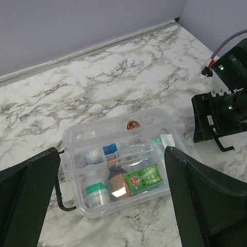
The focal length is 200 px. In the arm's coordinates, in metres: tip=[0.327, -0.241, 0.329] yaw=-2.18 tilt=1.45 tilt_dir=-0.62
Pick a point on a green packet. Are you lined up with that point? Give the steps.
Green packet: at (144, 179)
Going straight down, the gripper lands at: (101, 206)
Offset right in the picture ≈ 0.066 m
Offset up in the picture ≈ 0.041 m
Picture right, in the arm's axes = (cos(yaw), sin(yaw)) = (cos(-2.18), sin(-2.18)) = (-0.572, -0.820)
Picture up, in the arm's axes = (-sin(yaw), cos(yaw)) = (0.820, -0.572)
Move = offset right · picture right + offset up · picture up = 0.066 · (-0.572, -0.820) + 0.041 · (0.820, -0.572) = (-0.004, -0.078) m
Goal = tip + move = (0.327, -0.241) + (-0.004, -0.078) = (0.323, -0.319) m
Distance to move = √((-0.004)² + (-0.078)²) = 0.078 m
Lined up (within 0.02 m)? 0.078 ≥ 0.02, so no
